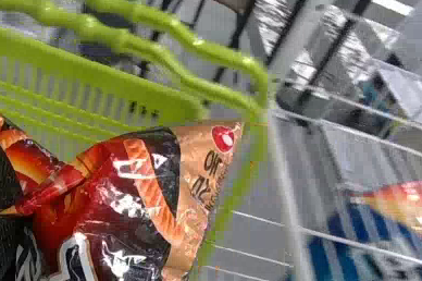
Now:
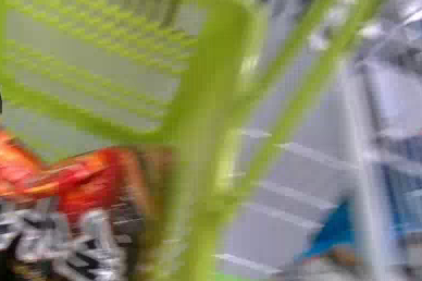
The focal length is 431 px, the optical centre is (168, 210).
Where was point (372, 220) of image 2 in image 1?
out of view
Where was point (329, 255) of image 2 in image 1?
out of view
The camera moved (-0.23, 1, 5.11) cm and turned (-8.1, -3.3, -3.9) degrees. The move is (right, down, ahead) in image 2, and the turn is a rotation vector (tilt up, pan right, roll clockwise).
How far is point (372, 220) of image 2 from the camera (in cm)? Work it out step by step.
In image 1: out of view, so can't triangulate
Depth ≈ 21.6 cm
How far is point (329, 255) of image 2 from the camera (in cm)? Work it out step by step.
In image 1: out of view, so can't triangulate
Depth ≈ 42.4 cm
